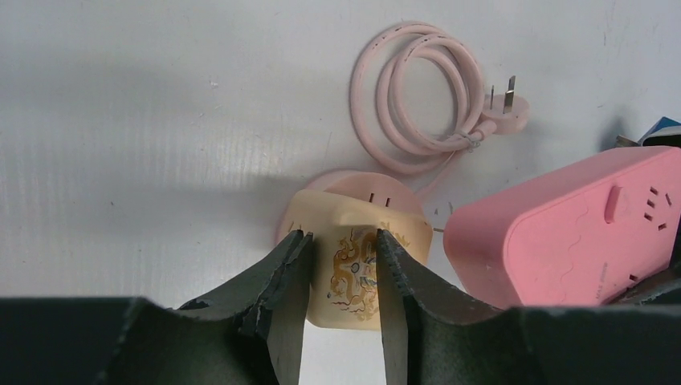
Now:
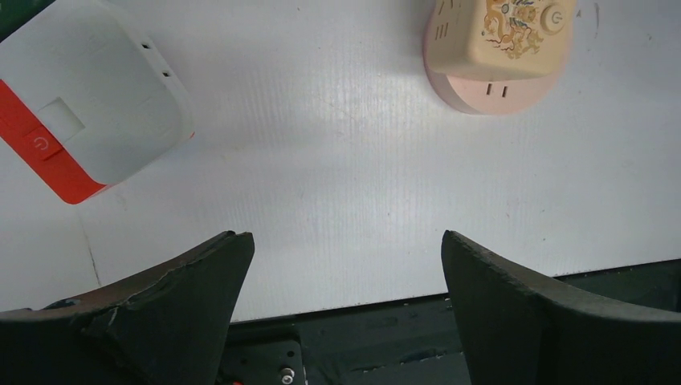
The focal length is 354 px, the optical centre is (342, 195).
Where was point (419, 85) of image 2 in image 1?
hidden
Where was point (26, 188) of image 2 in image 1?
out of view
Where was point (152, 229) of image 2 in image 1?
out of view
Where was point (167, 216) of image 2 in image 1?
out of view
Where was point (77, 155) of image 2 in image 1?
out of view
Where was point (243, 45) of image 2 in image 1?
[45, 231]
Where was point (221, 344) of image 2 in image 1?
on the gripper
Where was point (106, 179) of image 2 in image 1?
out of view
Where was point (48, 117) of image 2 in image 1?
out of view
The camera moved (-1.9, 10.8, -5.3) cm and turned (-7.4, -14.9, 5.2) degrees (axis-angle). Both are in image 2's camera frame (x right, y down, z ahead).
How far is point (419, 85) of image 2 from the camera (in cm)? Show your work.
Match in image 1: hidden, so can't triangulate
Estimated depth ≈ 27.0 cm
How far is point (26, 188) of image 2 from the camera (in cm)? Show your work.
Match in image 1: out of view, so can't triangulate
Estimated depth ≈ 24.7 cm
